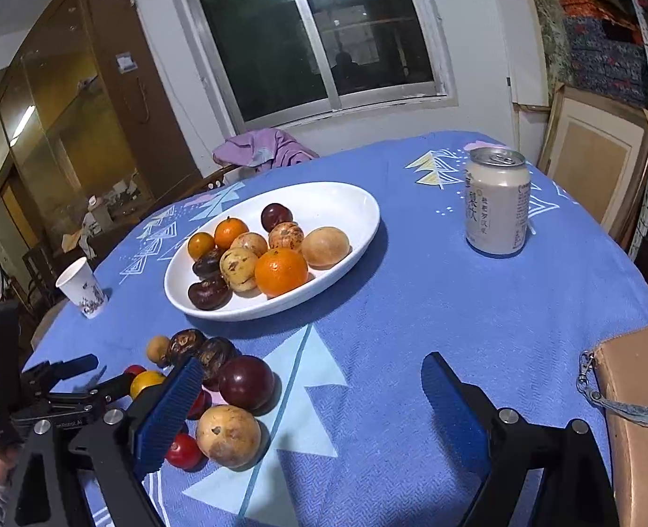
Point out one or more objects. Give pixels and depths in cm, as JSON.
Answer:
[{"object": "white dish", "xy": [264, 311], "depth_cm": 23.0}]

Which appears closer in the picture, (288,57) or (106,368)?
(106,368)

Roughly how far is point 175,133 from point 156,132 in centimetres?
14.7

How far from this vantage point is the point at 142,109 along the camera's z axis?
1.023 metres

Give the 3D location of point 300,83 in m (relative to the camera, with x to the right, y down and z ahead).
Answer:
(-0.114, -0.924, 1.280)

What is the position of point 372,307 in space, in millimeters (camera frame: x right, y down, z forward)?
(41, 36, 238)

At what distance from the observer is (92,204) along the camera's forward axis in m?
1.051

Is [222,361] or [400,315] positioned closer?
[222,361]

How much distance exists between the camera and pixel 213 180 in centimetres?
117.3

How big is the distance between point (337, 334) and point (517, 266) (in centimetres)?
17.6

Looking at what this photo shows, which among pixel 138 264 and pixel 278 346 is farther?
pixel 138 264

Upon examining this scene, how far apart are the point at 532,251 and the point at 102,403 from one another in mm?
395

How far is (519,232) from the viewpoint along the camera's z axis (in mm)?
220

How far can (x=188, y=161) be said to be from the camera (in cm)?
137.5

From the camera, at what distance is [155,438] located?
0.207 ft

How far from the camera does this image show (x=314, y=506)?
4.79 inches

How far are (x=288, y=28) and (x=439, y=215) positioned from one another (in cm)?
139.0

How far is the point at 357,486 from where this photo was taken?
0.126m
